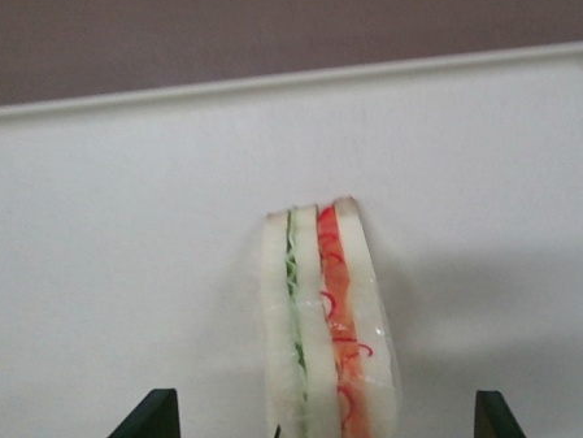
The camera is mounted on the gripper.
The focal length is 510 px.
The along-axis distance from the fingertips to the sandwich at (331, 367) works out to 4 centimetres.
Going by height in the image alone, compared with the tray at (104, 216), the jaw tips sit lower.
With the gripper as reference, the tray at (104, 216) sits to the left.
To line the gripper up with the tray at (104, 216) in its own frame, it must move 5 centimetres up.
